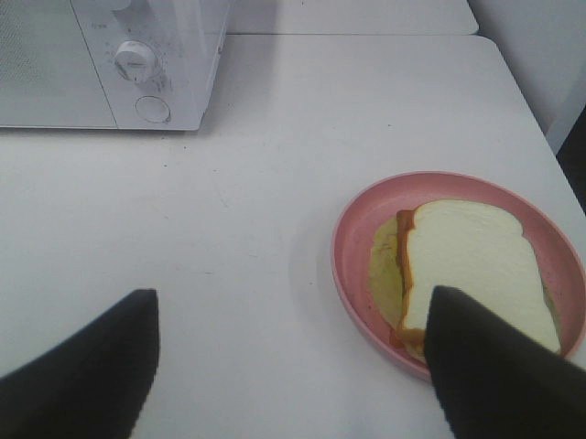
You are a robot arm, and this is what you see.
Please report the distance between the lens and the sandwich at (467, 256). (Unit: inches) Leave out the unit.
14.3

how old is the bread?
i can't tell the bread's age from a photo.

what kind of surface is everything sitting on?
it's all on a plain, pale white or light grey flat surface.

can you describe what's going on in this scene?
a pink plate with sliced bread that looks like a sandwich sits on the right side of a pale surface. a grey object with round features is partly visible at the top left, and two dark gripper fingertips show at the bottom edge.

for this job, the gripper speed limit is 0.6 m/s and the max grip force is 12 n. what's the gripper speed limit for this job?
the gripper speed limit is 0.6 m/s.

